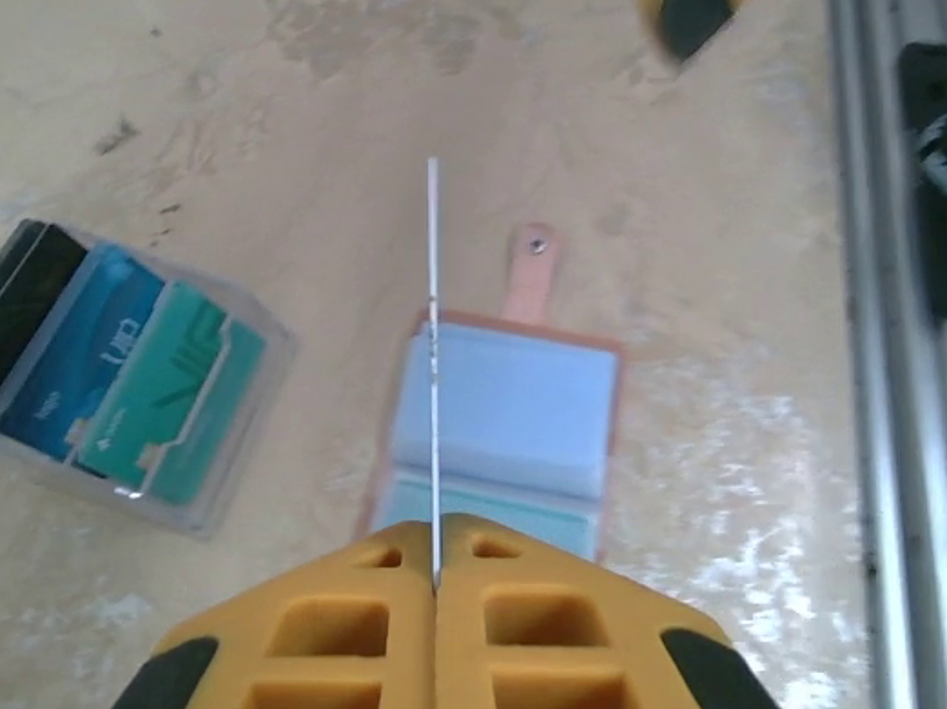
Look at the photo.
Quick one: is the teal credit card seen at (165, 416) under 0.03 m wide?
A) No
B) Yes
A) No
The teal credit card seen at (165, 416) is how far from the camera?
A) 0.311 m
B) 2.331 m
C) 1.191 m
D) 0.608 m
A) 0.311 m
Could you tell me how long the teal credit card seen at (165, 416) is in the real world?
A) 0.088 m
B) 0.169 m
A) 0.088 m
